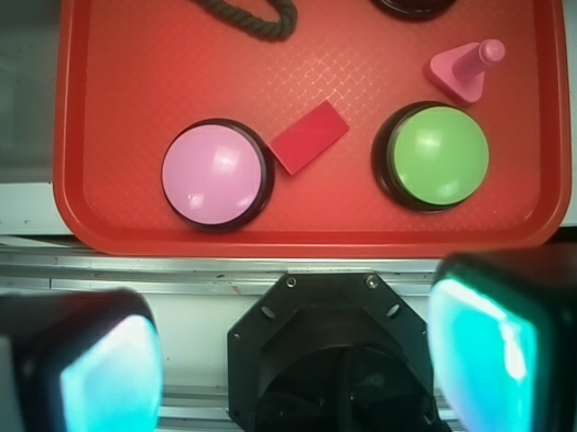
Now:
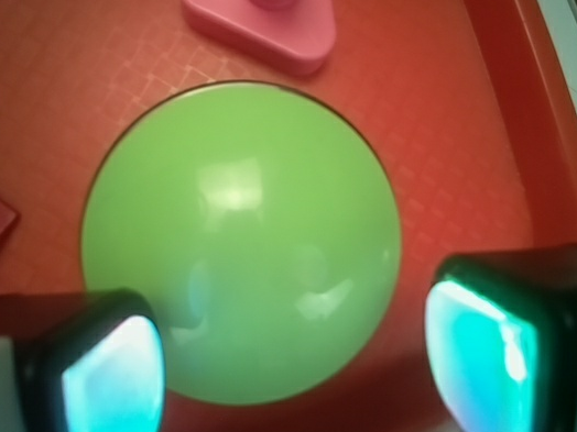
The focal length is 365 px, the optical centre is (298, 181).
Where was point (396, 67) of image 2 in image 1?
[500, 111]
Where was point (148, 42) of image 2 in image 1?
[408, 77]
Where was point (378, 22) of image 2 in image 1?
[498, 91]
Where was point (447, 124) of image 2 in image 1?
[515, 140]
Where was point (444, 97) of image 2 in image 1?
[517, 129]
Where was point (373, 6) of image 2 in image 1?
[498, 83]
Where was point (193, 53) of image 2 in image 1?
[423, 86]
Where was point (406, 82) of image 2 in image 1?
[503, 119]
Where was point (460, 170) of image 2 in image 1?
[515, 160]
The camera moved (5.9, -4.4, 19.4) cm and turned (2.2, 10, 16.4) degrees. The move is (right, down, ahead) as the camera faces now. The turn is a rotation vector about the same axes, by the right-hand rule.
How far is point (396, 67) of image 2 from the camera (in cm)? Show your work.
In image 1: (500, 111)
Lens distortion: too large to triangulate
Depth ~ 12.4 cm
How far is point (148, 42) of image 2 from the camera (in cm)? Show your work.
In image 1: (408, 77)
Lens distortion: small
Corrected for the turn = (408, 77) rotated by (-2.2, -10, -16.4) degrees = (311, 78)
Parallax in x = 311 - 148 = 163 px
Pixels from centre = 311 - 298 = 13 px
Depth = (focal length * move right - pixels from centre * move ahead) / parallax = (365 * 5.9 - 13 * 19.4) / 163 = (2153.5 - 252.2) / 163 = 1901.3 / 163 = 11.7 cm
